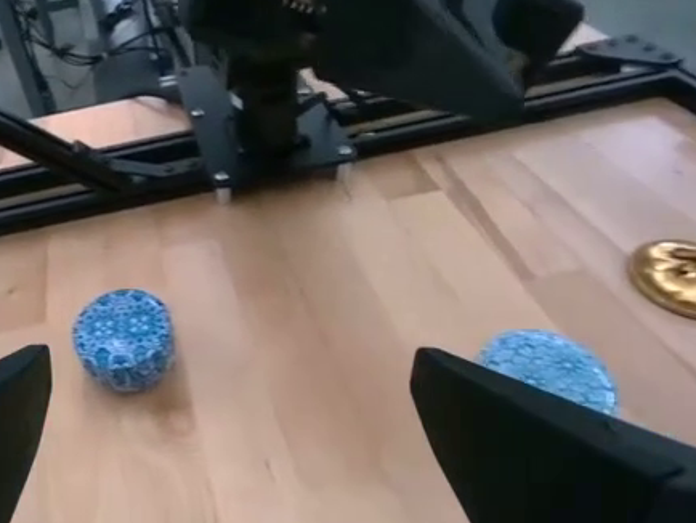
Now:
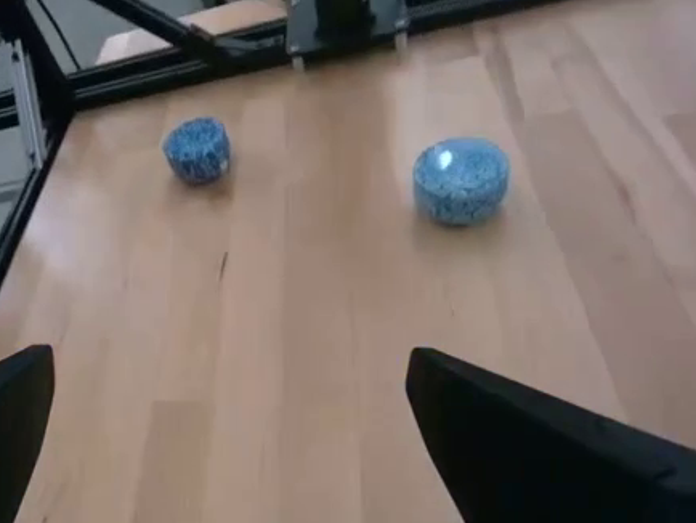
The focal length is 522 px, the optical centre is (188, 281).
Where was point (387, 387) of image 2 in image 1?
out of view
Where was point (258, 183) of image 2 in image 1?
[228, 385]
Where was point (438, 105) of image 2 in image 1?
[424, 256]
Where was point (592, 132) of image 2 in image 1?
[620, 296]
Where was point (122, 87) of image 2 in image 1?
out of view
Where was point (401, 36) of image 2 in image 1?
[345, 165]
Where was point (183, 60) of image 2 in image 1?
[57, 183]
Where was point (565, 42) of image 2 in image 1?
[523, 179]
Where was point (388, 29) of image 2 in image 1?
[330, 157]
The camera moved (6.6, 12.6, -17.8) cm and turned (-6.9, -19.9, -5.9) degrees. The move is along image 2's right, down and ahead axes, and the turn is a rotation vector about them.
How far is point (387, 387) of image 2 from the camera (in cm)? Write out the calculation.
Same point in image 1: out of view, so can't triangulate
Depth by eye ≈ 32.9 cm
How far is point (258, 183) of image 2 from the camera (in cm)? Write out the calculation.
Same point in image 1: (228, 385)
Lens distortion: small
With the camera's turn undone = (228, 385) rotated by (6.9, 19.9, 5.9) degrees = (412, 340)
Parallax in y = 340 - 183 = 157 px
Pixels from centre = 340 - 281 = 59 px
Depth = (focal length * move down - pixels from centre * move ahead) / parallax = (522 * 12.6 - 59 * (-17.8)) / 157 = (6577.2 - (-1050.2)) / 157 = 7627.4 / 157 = 48.6 cm
